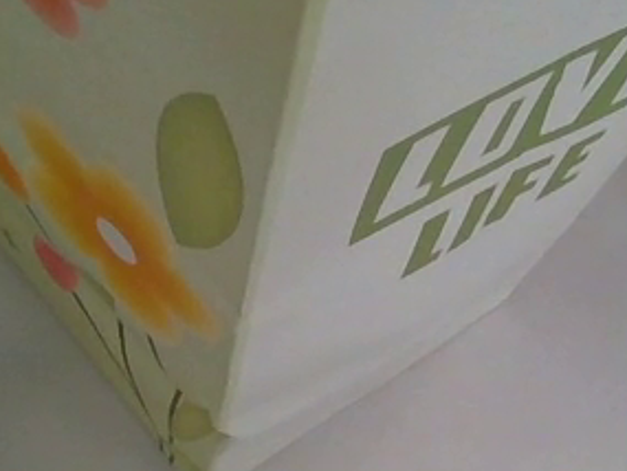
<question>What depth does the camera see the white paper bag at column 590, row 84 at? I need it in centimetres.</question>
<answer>13.2</answer>
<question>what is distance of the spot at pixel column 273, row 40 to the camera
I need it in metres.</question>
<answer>0.078</answer>
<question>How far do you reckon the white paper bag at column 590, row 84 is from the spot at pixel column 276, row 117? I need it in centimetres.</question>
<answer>6.7</answer>
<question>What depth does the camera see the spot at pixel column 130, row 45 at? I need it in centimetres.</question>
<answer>9.7</answer>
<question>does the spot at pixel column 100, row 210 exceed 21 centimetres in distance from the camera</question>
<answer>no</answer>
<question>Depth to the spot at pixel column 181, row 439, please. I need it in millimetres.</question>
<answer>191</answer>
